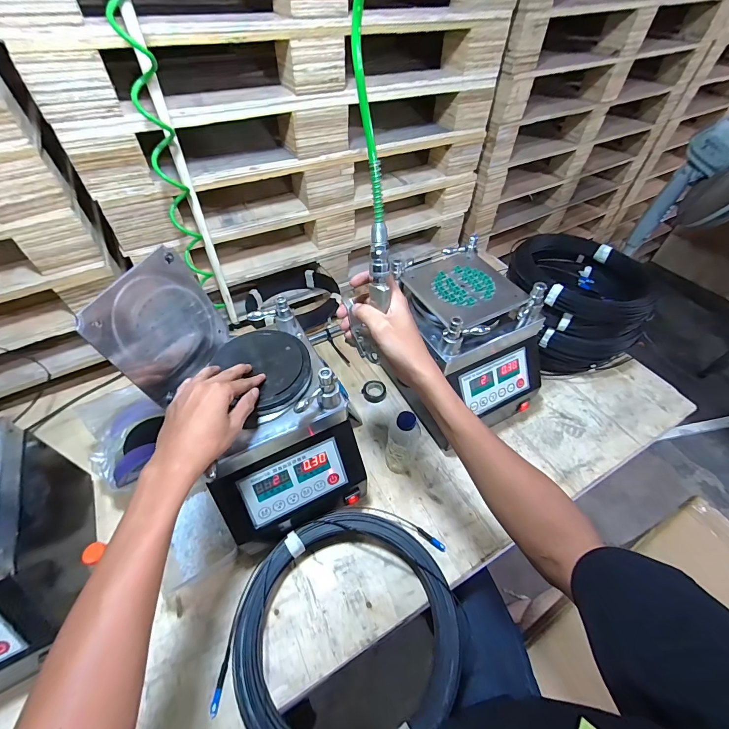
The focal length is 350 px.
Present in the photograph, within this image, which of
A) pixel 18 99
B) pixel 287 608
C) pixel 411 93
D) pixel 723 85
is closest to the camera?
pixel 287 608

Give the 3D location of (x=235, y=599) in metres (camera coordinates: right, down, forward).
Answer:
(-0.206, 0.376, 0.561)

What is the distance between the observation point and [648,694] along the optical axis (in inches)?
9.52

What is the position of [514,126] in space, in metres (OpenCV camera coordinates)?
(0.448, -0.709, 1.045)

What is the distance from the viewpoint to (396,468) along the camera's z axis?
688mm

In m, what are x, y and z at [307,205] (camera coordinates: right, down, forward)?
(-0.149, -0.417, 0.918)

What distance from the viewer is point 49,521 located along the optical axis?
0.62 m

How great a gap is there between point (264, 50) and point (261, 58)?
0.02 m

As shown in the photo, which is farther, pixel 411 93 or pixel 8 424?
pixel 411 93

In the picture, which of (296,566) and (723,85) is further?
(723,85)

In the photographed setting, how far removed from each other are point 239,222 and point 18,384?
0.65 metres

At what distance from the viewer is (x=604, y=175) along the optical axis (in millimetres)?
1598

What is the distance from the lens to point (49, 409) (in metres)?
0.79

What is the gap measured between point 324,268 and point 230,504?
2.423ft

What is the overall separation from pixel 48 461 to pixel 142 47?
70.7 centimetres

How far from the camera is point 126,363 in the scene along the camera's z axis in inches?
17.40

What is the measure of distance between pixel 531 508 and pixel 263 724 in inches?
16.80

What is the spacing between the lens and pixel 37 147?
0.63m

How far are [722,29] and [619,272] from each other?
1.11 metres

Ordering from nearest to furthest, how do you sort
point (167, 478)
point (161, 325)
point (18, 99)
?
1. point (167, 478)
2. point (161, 325)
3. point (18, 99)

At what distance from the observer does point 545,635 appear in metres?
0.65

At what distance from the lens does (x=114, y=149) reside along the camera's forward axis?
65.8 centimetres

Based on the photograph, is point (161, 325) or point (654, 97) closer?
point (161, 325)
